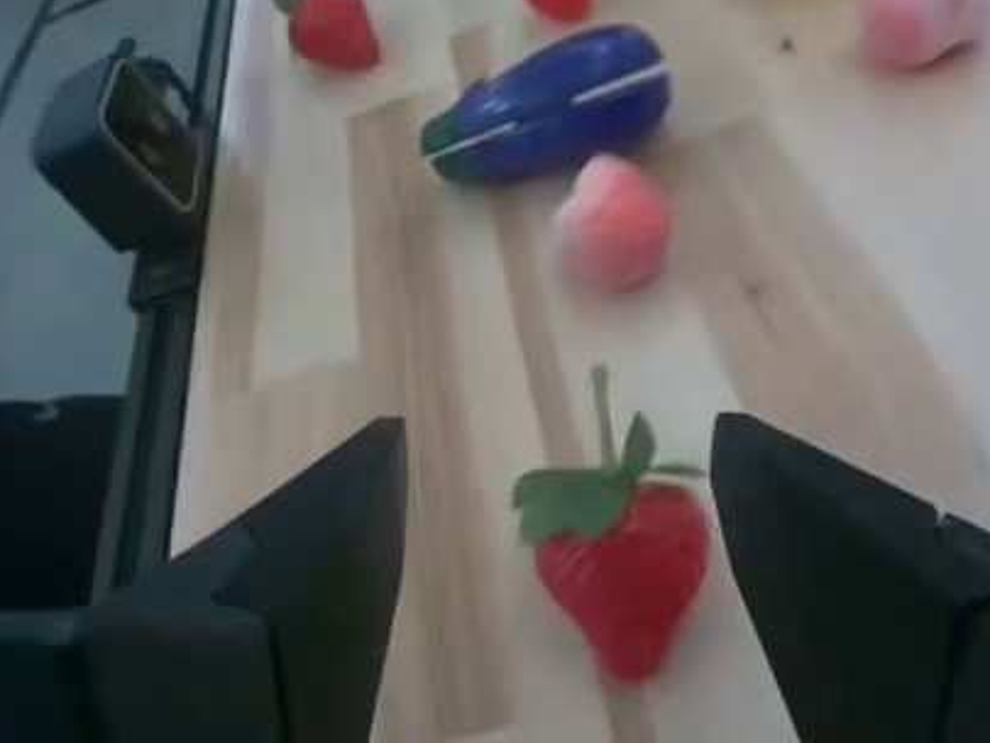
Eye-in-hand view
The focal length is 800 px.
**Question:** Please say if the red toy strawberry at (x=612, y=524) is on the left or right of the tool.
A) left
B) right
**Answer:** B)

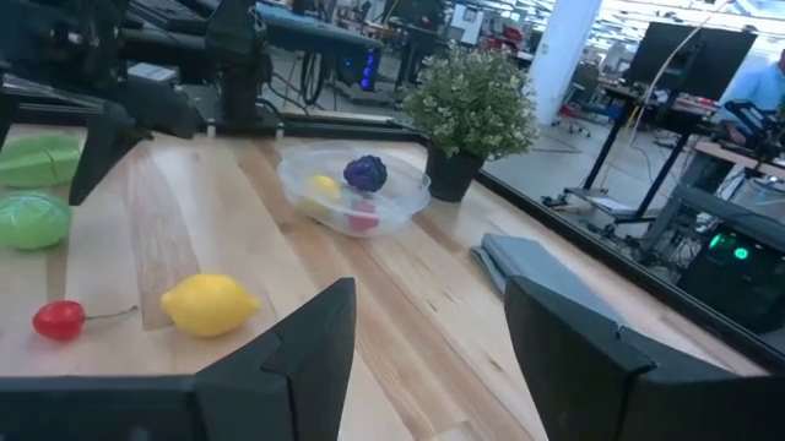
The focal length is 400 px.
**Question:** Please say if the lemon at (x=209, y=305) is on the left or right of the tool.
A) left
B) right
**Answer:** A)

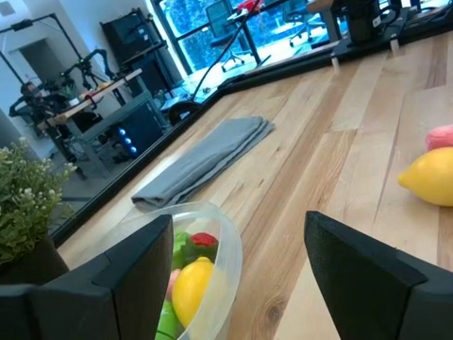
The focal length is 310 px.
**Question:** Please say if the lemon at (x=449, y=176) is on the left or right of the tool.
A) left
B) right
**Answer:** B)

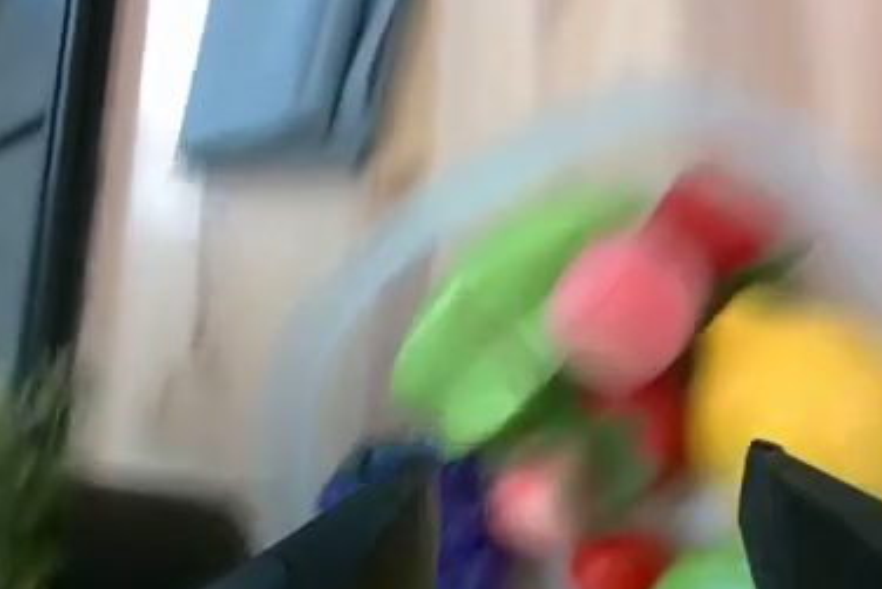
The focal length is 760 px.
**Question:** Please say if the lemon at (x=805, y=386) is on the left or right of the tool.
A) right
B) left
**Answer:** A)

